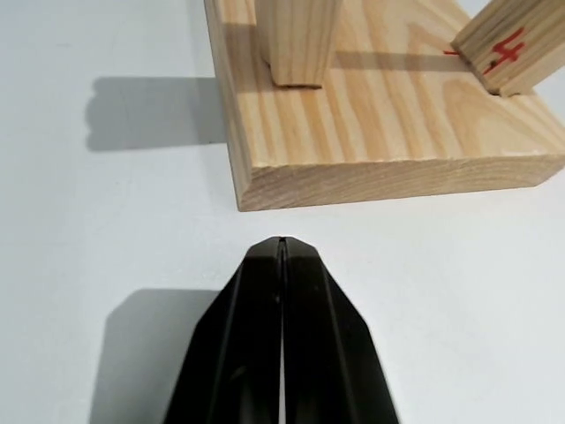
### How far from the camera would you say the surface at 339,169 is in metres?
0.104

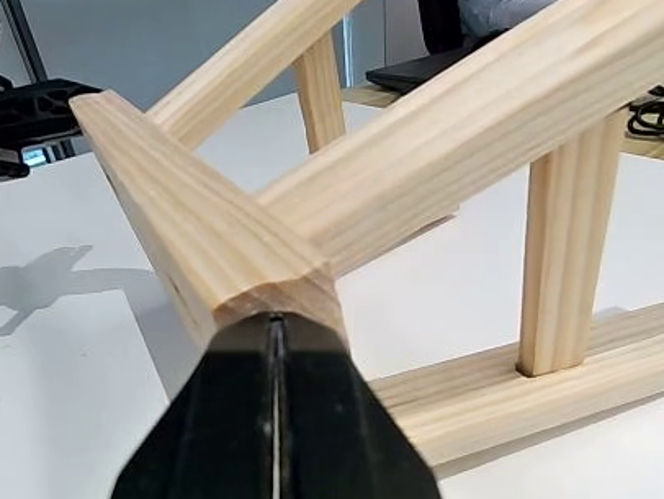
### How far from the camera would you say the surface at 548,280 is in metres?
0.197

